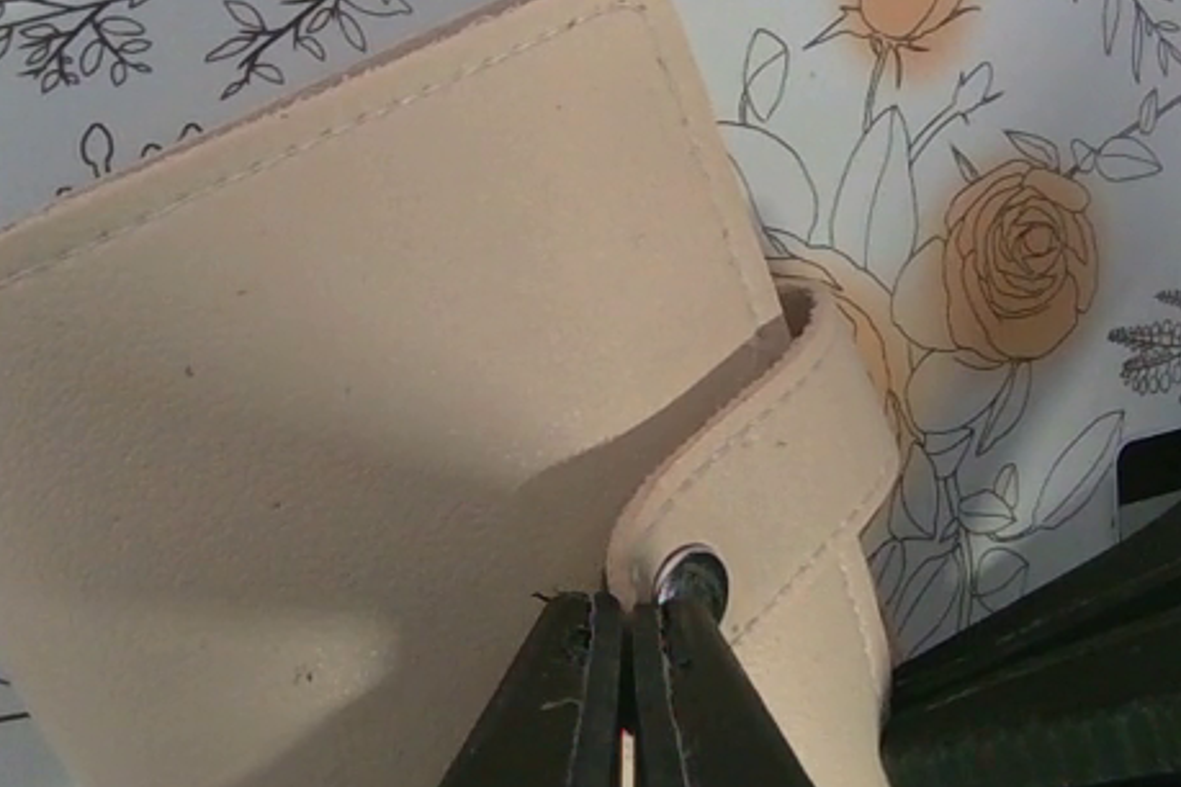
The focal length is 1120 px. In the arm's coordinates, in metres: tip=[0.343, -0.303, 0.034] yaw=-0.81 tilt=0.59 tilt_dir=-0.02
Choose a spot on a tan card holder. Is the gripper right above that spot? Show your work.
Tan card holder: pixel (351, 384)
Going straight down, the gripper lands at: (529, 570)
Offset right in the image ≈ -0.021 m
Offset up in the image ≈ 0.024 m
Image right, in the arm's axes = (cos(yaw), sin(yaw)) = (cos(-0.81), sin(-0.81)) = (0.689, -0.724)
Image up, in the arm's axes = (-sin(yaw), cos(yaw)) = (0.724, 0.689)
Move = offset right × image right + offset up × image up = -0.021 × (0.689, -0.724) + 0.024 × (0.724, 0.689) = (0.003, 0.032) m
New position = tip + move = (0.343, -0.303) + (0.003, 0.032) = (0.346, -0.271) m
Length of the move = √(0.003² + 0.032²) = 0.032 m
Lined up (within 0.02 m)? 0.032 ≥ 0.02, so no
